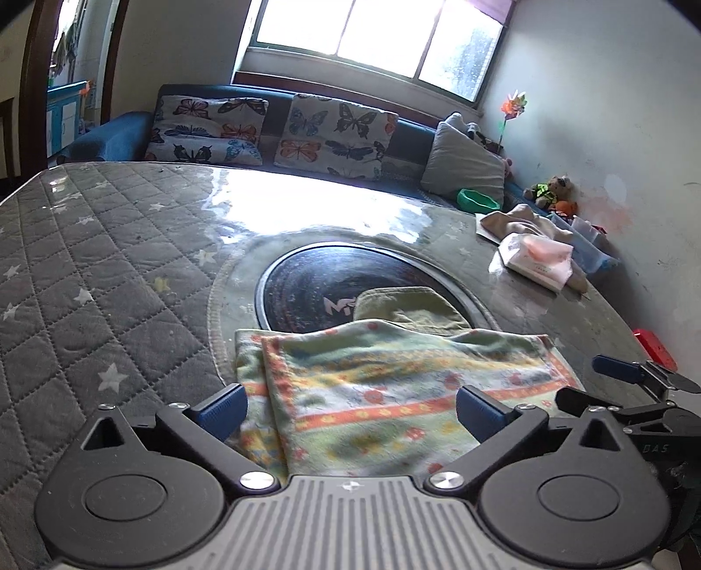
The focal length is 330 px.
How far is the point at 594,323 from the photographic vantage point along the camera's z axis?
1.534 ft

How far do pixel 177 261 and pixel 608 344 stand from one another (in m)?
0.635

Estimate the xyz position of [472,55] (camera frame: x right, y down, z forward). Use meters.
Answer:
(1.089, -2.302, 2.153)

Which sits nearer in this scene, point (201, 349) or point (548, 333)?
point (201, 349)

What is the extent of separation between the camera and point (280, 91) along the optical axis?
5.011 feet

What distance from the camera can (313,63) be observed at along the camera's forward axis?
190.3cm

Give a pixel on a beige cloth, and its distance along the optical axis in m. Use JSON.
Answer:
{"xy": [517, 221], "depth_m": 0.625}

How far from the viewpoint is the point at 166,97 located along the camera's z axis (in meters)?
1.258

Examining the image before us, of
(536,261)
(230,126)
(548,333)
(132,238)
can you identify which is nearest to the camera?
(132,238)

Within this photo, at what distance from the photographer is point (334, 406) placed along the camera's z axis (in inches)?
7.91

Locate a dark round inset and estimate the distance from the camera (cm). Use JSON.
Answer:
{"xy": [316, 280], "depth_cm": 33.4}

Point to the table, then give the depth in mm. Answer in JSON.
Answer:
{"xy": [109, 262], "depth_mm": 256}

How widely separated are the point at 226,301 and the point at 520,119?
270.9 centimetres

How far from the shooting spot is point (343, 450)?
0.173 metres

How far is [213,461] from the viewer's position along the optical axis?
6.3cm

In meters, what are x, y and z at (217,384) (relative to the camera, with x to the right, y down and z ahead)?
(-0.092, 0.052, 0.206)

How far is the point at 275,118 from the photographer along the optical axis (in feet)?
5.033

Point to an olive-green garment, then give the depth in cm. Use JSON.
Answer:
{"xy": [407, 307], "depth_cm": 32.1}

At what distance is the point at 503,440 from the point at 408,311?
0.818 ft

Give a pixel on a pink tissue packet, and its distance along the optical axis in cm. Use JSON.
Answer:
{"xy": [539, 259], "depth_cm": 47.8}

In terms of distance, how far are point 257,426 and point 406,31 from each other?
3.013 meters

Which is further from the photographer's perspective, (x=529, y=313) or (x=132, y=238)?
(x=529, y=313)
